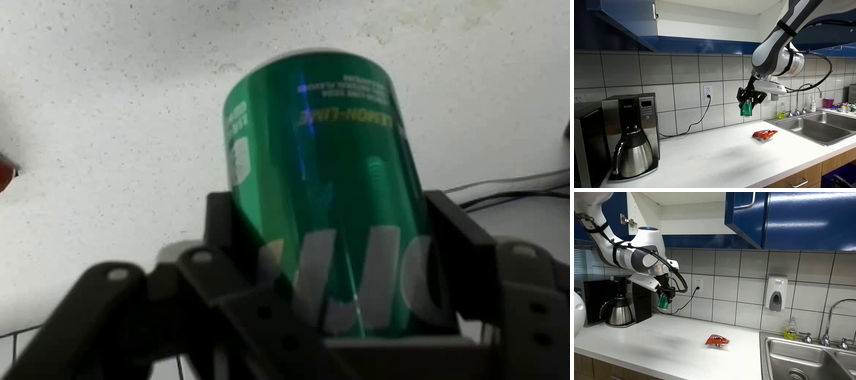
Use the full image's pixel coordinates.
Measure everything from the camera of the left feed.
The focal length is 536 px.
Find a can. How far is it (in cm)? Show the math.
Position in the image: (325, 153)
Edge pixels: (247, 224), (417, 176)
Span in the image = sqrt((417 - 247)^2 + (224 - 176)^2) = 177 px
True span ≈ 4.8 cm
Depth = focal length * true span / span in the image = 536 * 4.8 / 177 = 14.5 cm
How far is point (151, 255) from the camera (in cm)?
64.8
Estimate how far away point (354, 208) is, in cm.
13.1
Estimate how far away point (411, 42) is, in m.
0.503
